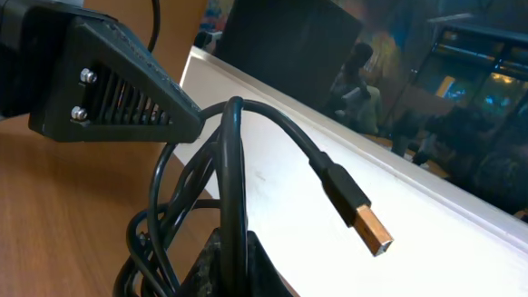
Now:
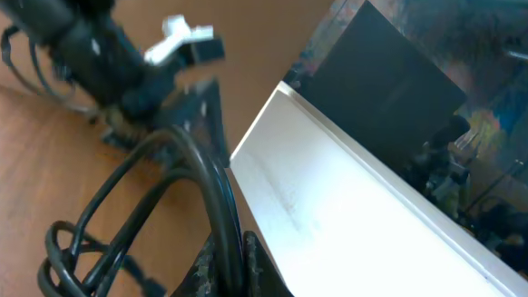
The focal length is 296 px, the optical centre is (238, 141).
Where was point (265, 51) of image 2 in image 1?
[168, 18]
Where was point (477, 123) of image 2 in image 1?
[378, 46]
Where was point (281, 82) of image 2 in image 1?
[193, 47]
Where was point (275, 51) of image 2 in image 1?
[178, 16]
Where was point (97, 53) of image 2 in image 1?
moved
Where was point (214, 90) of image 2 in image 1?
moved
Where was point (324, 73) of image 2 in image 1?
[233, 28]
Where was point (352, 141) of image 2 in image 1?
[273, 90]
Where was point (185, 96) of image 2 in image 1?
moved
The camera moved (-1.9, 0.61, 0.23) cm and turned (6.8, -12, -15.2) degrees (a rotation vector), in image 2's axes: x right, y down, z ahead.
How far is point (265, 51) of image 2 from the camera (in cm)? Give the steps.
Match in image 1: (168, 18)
Lens distortion: small
Corrected for the turn = (168, 18) rotated by (-6.8, 12, 15.2) degrees = (260, 54)
Disparity in x = 260 - 265 = -5 px, too small to triangulate
Depth: about 101.0 cm
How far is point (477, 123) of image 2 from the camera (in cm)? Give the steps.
Match in image 1: (378, 46)
Lens distortion: small
Corrected for the turn = (378, 46) rotated by (-6.8, 12, 15.2) degrees = (477, 125)
Disparity in y = 125 - 123 = 2 px, too small to triangulate
Depth: about 309.4 cm
